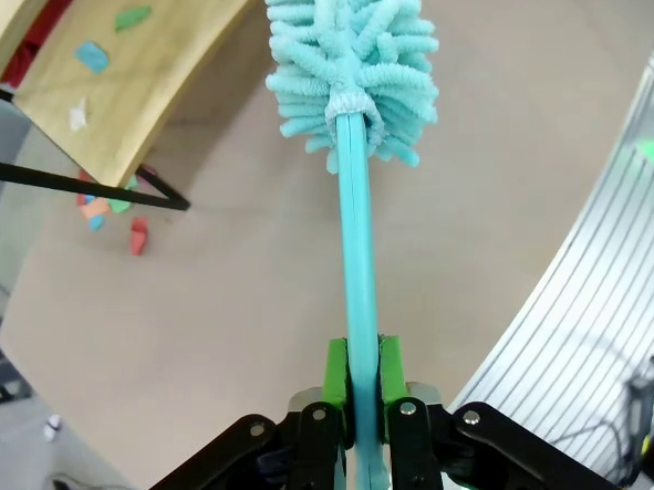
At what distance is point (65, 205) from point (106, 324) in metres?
0.178

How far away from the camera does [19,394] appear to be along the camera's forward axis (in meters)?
1.408

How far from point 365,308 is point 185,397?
0.435 metres

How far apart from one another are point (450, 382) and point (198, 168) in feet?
1.297

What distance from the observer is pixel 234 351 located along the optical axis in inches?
18.24

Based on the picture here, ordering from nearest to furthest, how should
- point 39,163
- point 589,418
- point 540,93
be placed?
point 540,93, point 589,418, point 39,163

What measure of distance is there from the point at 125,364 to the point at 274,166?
0.327 meters

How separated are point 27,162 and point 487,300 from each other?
192.0cm

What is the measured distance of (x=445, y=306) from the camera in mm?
442

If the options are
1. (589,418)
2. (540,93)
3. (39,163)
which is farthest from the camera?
(39,163)

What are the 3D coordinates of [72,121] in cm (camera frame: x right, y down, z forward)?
(-23.7, -11.5, 30.9)

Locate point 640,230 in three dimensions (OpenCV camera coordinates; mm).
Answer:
(544, -26, 549)

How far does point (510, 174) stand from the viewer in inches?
17.09

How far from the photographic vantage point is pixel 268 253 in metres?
0.458

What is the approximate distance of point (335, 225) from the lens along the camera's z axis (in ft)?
1.482

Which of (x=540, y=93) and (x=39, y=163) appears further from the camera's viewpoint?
(x=39, y=163)

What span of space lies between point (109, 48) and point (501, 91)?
0.435m

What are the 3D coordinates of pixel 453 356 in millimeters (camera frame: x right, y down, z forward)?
(147, 130, 442)

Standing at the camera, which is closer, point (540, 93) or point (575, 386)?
point (540, 93)

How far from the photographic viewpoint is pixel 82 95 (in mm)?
308

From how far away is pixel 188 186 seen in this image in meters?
0.466

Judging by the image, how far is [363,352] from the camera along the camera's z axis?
12.3 cm

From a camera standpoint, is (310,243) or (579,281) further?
(579,281)
